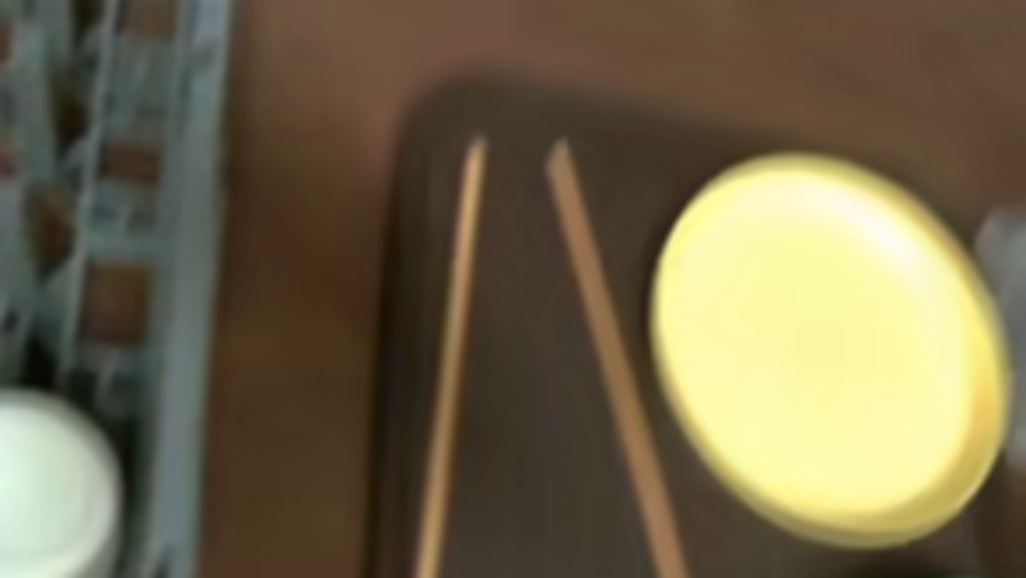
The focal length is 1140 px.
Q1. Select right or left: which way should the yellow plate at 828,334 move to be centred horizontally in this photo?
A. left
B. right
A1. A. left

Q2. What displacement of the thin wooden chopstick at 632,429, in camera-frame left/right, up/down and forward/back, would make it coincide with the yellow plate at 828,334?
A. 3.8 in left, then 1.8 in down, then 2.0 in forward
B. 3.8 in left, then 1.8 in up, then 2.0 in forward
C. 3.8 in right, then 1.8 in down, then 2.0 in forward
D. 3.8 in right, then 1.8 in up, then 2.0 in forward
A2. D. 3.8 in right, then 1.8 in up, then 2.0 in forward

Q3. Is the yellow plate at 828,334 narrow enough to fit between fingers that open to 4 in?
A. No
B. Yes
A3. A. No

